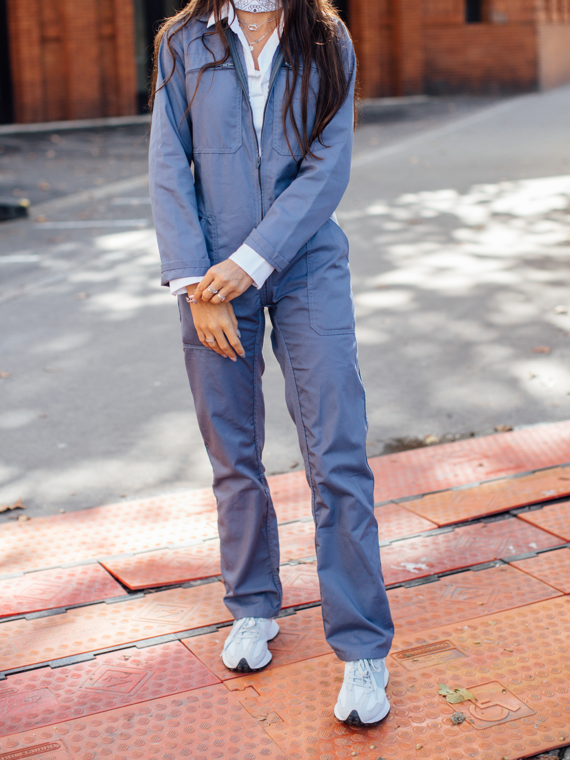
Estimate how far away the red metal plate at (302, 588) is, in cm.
321.3
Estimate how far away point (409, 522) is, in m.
3.592
